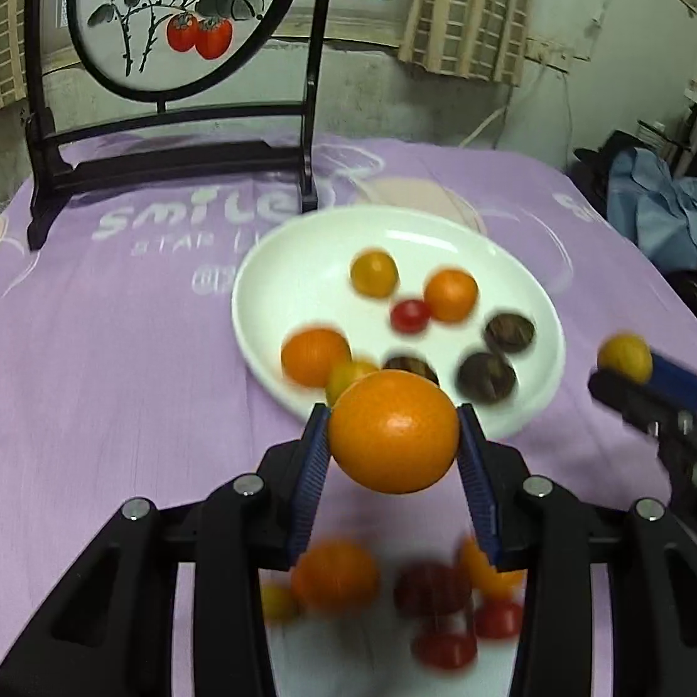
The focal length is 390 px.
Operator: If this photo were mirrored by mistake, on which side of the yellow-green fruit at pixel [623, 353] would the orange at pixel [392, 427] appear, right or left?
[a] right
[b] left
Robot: [a] right
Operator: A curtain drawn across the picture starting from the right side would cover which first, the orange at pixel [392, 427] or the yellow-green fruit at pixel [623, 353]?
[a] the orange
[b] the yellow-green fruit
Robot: [b] the yellow-green fruit
